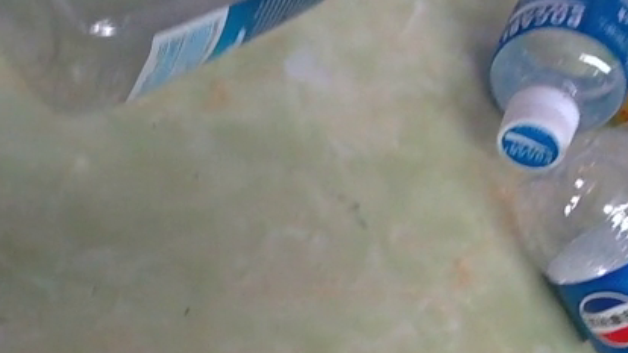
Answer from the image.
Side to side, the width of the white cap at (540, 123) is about 1.1 in.
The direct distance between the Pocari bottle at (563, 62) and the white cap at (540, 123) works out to 1.3 in.
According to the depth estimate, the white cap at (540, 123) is 9.5 in from the camera.
